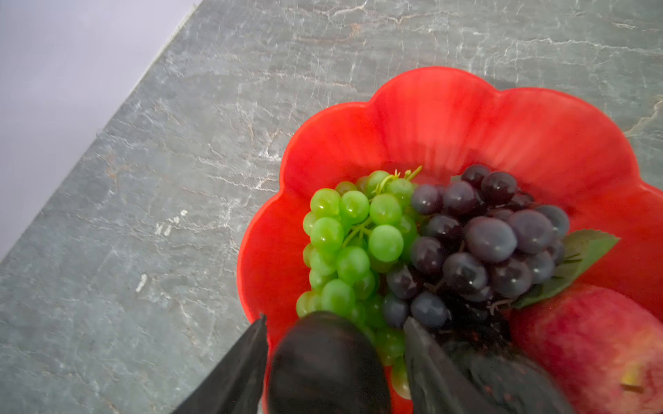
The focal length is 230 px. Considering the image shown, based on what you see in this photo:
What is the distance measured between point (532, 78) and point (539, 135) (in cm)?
8.9

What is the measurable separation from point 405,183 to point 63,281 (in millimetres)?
337

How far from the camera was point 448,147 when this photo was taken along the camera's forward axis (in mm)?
186

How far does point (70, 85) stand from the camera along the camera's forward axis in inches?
11.45

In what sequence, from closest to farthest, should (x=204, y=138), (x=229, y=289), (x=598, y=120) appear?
(x=598, y=120), (x=229, y=289), (x=204, y=138)

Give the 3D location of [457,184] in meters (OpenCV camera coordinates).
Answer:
(0.071, -0.008, 0.135)

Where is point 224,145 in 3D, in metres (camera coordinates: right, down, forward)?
(-0.115, -0.053, 0.244)

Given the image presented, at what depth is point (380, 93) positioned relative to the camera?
0.561 feet

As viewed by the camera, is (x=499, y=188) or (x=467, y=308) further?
(x=499, y=188)

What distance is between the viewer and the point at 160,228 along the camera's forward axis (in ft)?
0.751

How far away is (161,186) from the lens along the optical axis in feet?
0.795

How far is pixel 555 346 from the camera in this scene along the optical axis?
0.109 metres

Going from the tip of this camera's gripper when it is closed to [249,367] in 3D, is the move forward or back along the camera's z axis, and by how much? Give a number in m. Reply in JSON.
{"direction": "back", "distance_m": 0.019}

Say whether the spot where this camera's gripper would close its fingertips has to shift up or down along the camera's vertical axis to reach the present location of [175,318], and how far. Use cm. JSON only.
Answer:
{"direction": "down", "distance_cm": 4.7}

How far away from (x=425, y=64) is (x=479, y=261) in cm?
20.0

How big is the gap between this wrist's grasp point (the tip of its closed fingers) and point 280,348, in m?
0.023

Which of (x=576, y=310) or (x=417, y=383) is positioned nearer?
(x=417, y=383)

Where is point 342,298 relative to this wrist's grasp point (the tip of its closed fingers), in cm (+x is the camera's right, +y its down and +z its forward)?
(0.5, -0.1, 2.8)

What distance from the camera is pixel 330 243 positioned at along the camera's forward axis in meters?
0.125

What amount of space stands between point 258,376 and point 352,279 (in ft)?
0.193

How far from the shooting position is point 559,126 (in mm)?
151

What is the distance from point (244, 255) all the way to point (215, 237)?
8.3 cm

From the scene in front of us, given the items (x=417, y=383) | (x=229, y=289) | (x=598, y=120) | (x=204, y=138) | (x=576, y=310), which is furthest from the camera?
(x=204, y=138)

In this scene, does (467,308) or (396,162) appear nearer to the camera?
(467,308)

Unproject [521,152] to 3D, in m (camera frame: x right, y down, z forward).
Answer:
(0.134, -0.031, 0.166)

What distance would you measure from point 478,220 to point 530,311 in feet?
0.212

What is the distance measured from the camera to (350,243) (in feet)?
0.434
